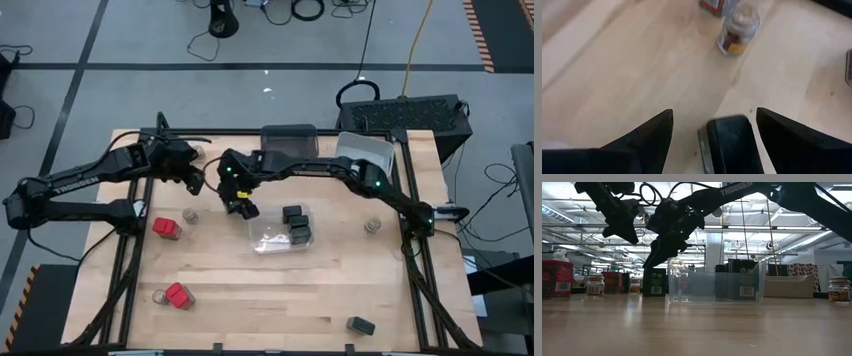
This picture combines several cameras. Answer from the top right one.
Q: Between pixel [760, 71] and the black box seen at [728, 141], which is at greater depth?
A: pixel [760, 71]
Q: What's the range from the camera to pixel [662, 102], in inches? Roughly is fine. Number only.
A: 7
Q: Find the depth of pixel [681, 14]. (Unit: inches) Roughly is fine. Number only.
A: 9
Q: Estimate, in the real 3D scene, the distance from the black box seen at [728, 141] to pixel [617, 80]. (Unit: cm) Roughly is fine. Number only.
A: 16
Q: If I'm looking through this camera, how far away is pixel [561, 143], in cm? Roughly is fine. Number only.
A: 17
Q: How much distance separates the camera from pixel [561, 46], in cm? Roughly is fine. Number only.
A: 20
